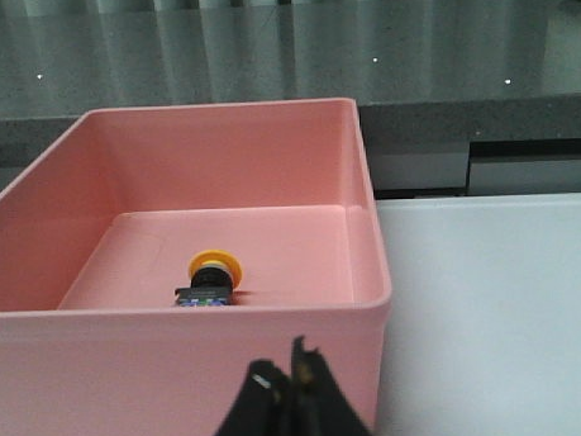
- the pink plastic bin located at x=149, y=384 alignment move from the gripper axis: left 0.066 metres, down 0.104 metres
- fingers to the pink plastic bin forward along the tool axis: 0.161 metres
